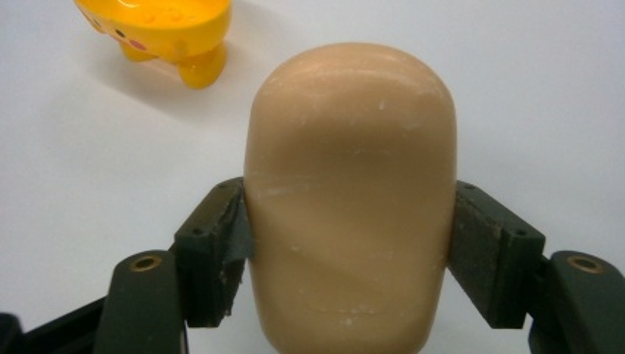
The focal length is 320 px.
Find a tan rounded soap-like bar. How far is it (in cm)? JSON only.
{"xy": [350, 177], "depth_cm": 7.6}
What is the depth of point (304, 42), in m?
0.24
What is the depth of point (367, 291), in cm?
8.1
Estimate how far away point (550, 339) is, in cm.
6.3
